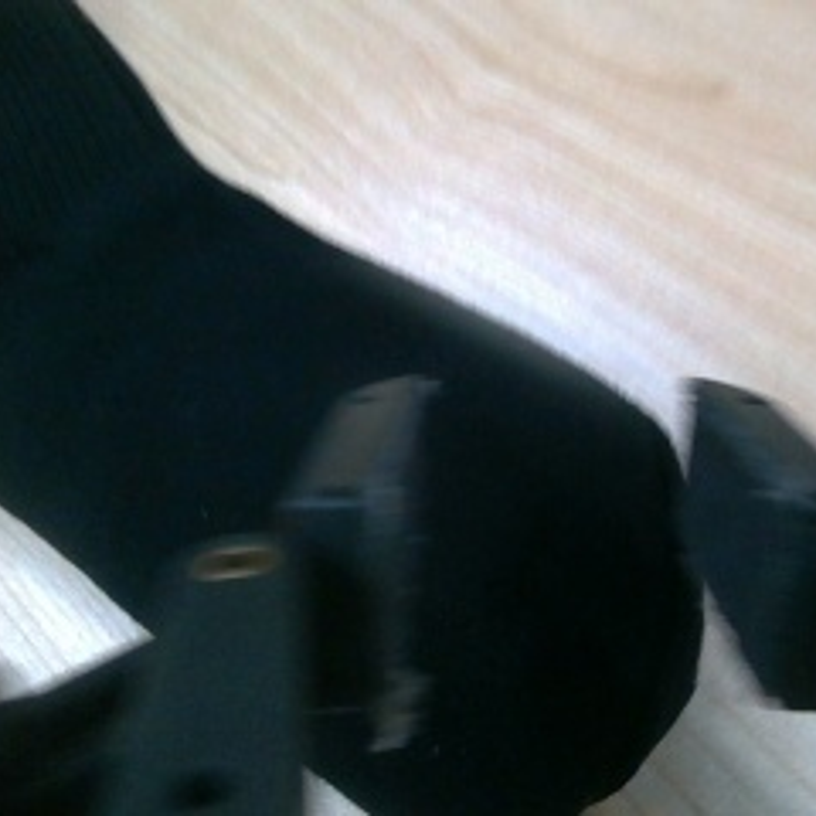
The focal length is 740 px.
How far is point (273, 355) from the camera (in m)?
0.153
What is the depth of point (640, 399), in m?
0.152
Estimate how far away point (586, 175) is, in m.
0.181
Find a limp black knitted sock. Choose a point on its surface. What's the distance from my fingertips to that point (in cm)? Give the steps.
Where the fingertips would meet: at (536, 450), depth ≈ 11.2 cm
Limp black knitted sock: at (56, 311), depth ≈ 16.3 cm
Ahead = object depth - fingertip depth = 16.3 - 11.2 = 5.1 cm
Right of the fingertips ≈ -10.2 cm
Down from the fingertips ≈ -2.8 cm
Distance = √(ahead² + right² + down²) = √(5.1² + (-10.2)² + (-2.8)²) = 11.7 cm
